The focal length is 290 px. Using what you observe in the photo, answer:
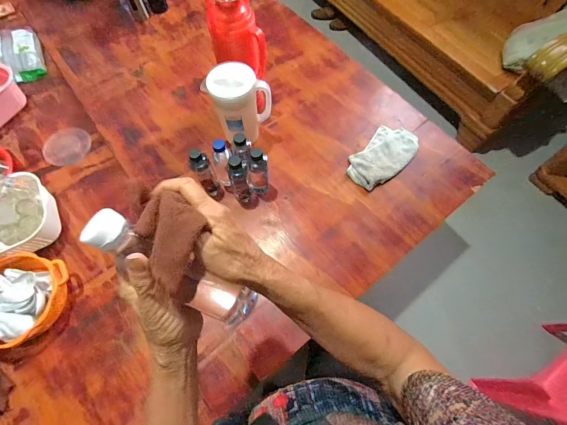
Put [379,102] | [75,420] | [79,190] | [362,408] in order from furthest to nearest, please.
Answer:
[379,102] → [79,190] → [75,420] → [362,408]

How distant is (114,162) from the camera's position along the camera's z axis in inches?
36.26

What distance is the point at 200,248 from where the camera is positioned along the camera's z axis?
25.2cm

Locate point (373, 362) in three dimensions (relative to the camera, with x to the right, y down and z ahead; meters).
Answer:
(0.093, 0.153, 0.302)

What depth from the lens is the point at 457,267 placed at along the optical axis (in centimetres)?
145.0

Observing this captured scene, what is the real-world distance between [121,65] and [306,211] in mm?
902

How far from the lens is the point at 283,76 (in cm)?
103.9

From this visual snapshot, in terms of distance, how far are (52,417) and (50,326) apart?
19.6 cm

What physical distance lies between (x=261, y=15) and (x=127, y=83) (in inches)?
23.94

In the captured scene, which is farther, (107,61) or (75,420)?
(107,61)

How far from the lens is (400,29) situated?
162.4 cm

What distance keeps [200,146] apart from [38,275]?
54.3cm

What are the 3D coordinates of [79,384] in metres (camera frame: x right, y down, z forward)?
(-0.474, 0.399, 0.692)

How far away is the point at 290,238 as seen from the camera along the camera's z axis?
31.62 inches

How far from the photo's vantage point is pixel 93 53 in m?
1.11

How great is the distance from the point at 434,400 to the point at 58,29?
5.480ft

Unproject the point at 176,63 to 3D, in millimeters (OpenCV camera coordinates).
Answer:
(-395, -554, 1066)

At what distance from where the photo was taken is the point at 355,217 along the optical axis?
0.82 meters

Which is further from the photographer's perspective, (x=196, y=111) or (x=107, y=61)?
(x=107, y=61)

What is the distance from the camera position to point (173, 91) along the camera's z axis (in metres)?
1.00

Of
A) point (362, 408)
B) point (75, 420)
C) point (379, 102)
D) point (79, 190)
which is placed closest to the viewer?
point (362, 408)

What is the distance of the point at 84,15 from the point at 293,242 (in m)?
1.34

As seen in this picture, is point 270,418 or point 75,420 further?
point 75,420
